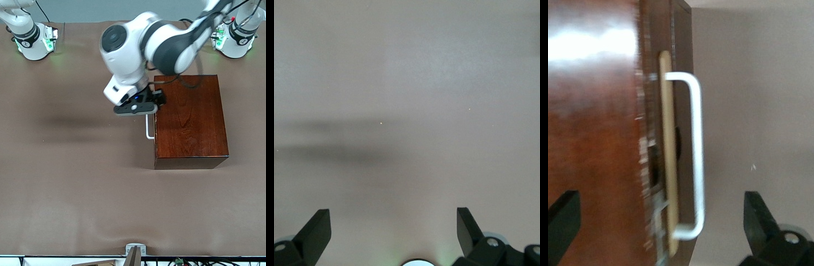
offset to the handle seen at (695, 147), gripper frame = 0.025 meters right, then 0.008 meters up, then 0.102 meters forward.
